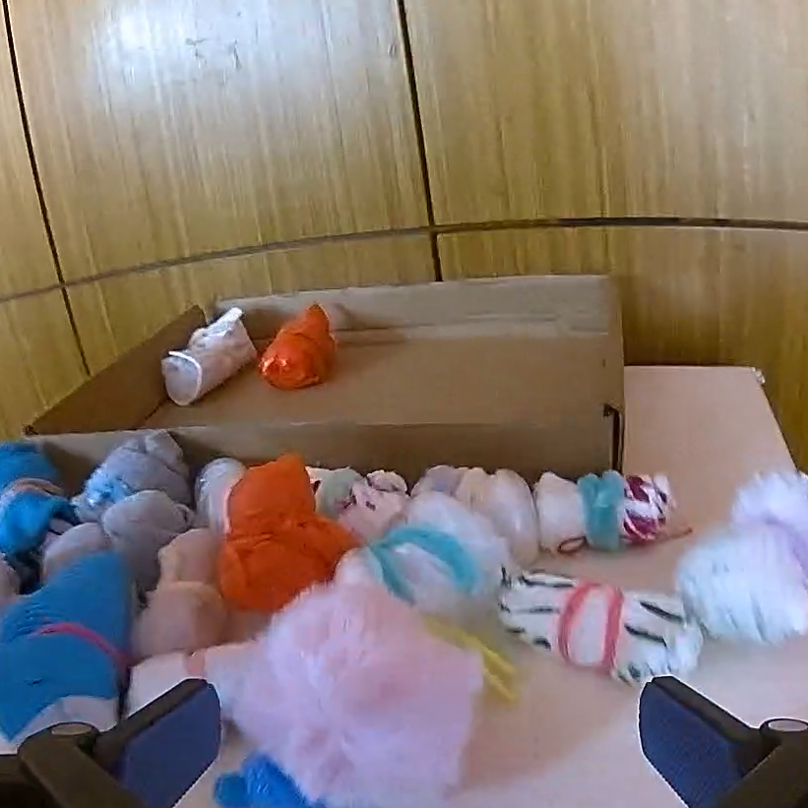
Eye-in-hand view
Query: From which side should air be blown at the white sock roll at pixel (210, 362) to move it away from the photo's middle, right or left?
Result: right
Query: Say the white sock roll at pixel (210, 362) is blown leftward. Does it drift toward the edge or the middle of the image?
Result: the edge
